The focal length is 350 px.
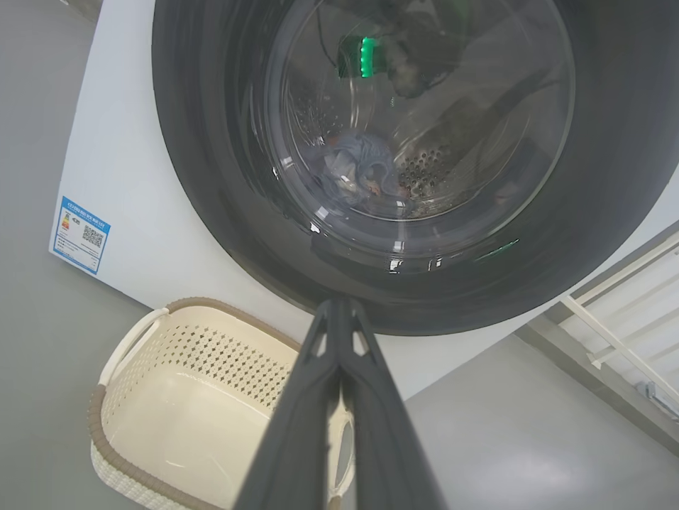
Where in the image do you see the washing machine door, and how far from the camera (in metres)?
(605, 212), 0.327 metres

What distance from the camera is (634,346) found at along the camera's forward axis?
5.169 ft

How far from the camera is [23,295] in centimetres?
46.4

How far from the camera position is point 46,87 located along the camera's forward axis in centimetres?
78.1

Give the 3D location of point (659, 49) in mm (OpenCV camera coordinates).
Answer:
(251, -162, 255)

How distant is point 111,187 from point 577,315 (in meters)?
1.858

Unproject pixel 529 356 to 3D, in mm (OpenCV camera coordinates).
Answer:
(823, 441, 1424)

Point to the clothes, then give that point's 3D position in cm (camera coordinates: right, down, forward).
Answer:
[357,164], at (2.5, -11.6, 45.0)

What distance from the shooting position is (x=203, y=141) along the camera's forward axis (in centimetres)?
35.1

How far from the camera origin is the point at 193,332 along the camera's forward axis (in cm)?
49.0

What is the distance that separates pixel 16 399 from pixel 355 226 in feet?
1.460

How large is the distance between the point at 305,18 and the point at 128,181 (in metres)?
0.274

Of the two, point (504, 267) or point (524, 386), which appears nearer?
point (504, 267)

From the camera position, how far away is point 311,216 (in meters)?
0.414

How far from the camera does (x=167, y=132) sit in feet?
1.162

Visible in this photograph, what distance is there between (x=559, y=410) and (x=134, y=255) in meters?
1.487

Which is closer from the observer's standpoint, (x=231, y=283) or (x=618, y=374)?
(x=231, y=283)

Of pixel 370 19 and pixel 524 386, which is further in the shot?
pixel 524 386

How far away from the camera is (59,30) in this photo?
960 mm
